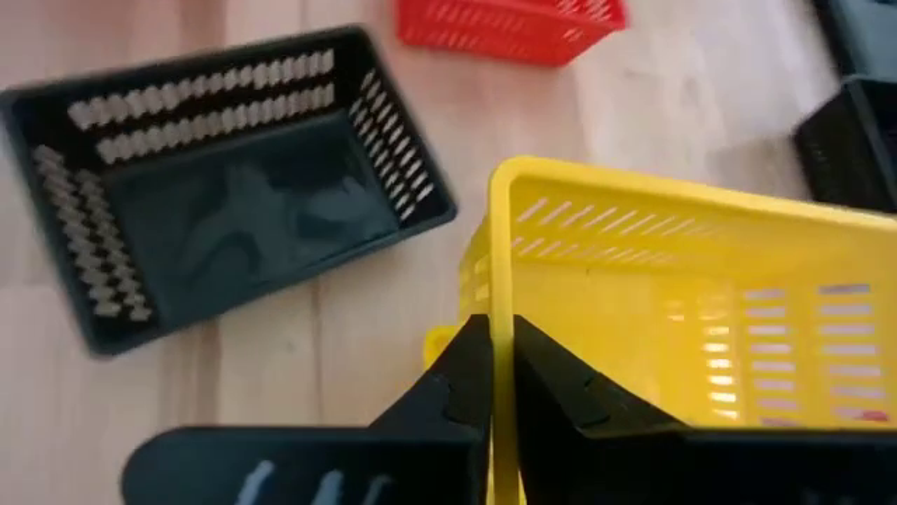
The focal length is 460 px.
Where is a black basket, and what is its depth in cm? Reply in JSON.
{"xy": [229, 169], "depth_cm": 23.9}
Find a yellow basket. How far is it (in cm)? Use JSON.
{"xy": [715, 289], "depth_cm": 19.0}
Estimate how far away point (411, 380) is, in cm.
23.7
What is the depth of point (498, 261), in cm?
9.6
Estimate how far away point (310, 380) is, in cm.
22.3
